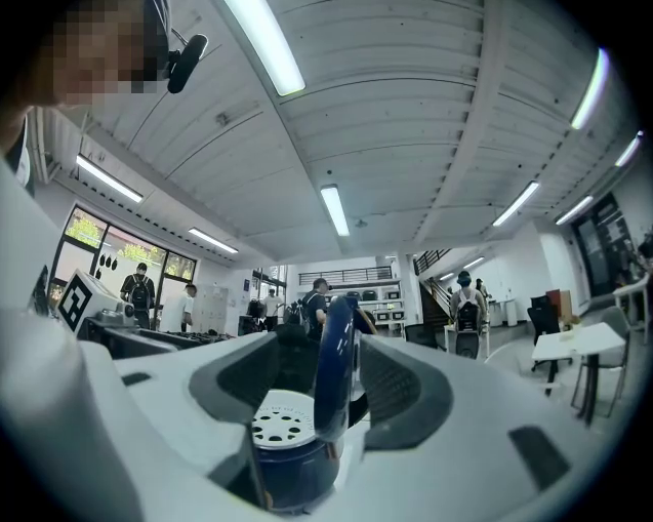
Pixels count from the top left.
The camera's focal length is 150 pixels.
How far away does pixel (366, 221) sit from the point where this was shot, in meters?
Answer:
2.725
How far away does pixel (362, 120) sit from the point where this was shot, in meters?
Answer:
1.128
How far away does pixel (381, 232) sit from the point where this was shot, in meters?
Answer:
3.124
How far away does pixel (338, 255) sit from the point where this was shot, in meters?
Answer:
3.802
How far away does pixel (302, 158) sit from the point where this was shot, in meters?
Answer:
1.417
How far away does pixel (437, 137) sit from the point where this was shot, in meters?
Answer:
1.190
